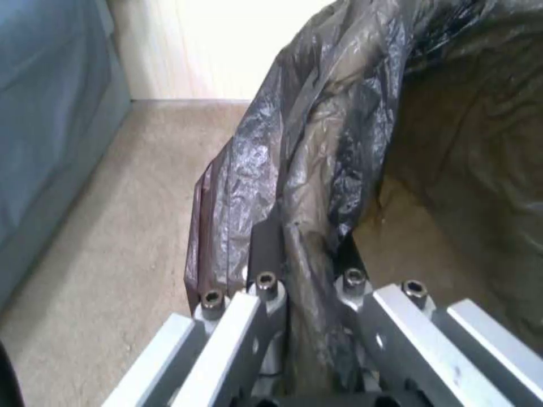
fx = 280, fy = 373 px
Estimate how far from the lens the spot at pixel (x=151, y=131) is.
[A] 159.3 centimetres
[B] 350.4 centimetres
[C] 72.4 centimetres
C
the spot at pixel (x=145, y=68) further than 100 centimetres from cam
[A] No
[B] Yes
A
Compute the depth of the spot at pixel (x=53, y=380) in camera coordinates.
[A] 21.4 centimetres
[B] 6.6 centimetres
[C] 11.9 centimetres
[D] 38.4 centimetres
D
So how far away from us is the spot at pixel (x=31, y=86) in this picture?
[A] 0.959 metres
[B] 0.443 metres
B
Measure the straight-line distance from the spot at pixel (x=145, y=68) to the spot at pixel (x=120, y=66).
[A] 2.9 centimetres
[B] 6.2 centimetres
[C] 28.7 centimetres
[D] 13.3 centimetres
B
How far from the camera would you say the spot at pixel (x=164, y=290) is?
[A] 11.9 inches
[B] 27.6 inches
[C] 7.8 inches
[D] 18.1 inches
D
